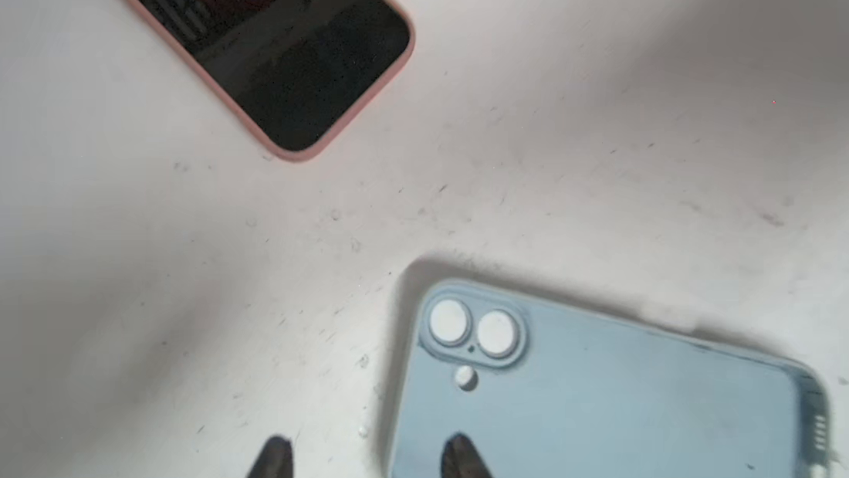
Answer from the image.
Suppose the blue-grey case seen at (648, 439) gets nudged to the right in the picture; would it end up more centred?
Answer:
No
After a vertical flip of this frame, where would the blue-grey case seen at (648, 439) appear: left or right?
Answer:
Right
